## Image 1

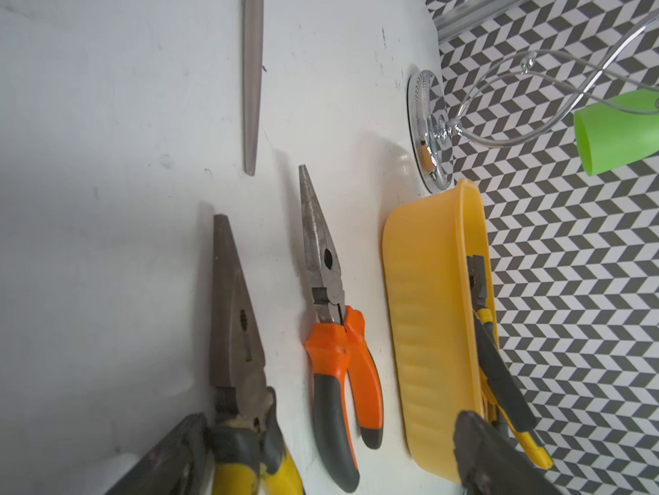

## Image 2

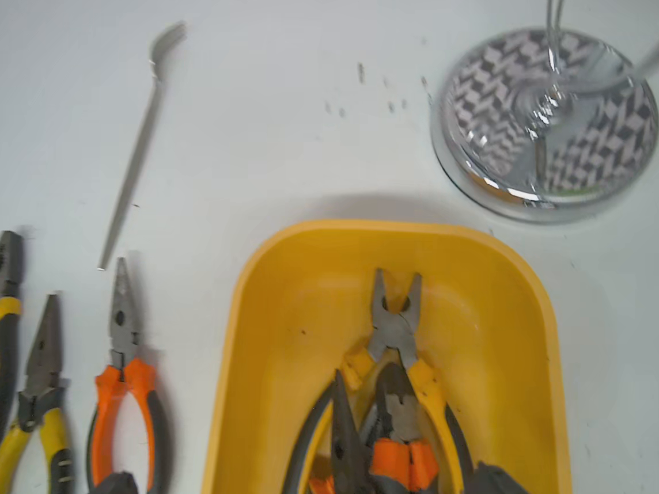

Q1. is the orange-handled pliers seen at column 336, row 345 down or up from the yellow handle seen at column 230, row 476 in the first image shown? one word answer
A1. up

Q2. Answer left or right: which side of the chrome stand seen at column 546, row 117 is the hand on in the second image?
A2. left

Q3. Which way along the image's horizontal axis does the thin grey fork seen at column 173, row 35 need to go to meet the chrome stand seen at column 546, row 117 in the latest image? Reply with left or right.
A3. right

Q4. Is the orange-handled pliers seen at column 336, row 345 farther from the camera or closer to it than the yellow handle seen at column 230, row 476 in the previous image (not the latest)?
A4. farther

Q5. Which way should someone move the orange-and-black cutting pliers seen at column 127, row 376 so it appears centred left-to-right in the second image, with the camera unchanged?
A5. right

